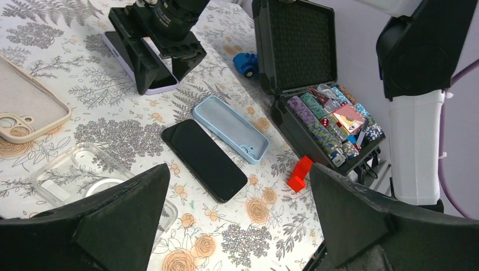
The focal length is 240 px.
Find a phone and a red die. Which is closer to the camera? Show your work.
Phone: pixel (222, 178), depth: about 37.5 cm
Red die: pixel (325, 121), depth: about 51.7 cm
Comparison: 37.5 < 51.7
Answer: phone
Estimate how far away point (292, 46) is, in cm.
56.7
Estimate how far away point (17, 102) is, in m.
0.29
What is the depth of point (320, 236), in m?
0.42
